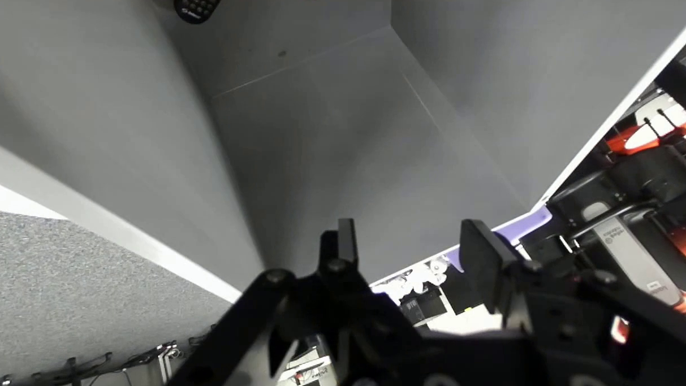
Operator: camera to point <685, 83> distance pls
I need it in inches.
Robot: Approx. 85.6 in
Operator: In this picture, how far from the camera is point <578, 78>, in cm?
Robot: Approx. 36.6 cm
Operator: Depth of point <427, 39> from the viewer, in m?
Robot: Approx. 0.611 m
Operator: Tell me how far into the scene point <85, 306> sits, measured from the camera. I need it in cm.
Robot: Approx. 276.5 cm
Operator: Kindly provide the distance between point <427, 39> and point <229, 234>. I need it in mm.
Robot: Approx. 433 mm
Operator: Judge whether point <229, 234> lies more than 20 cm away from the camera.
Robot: Yes
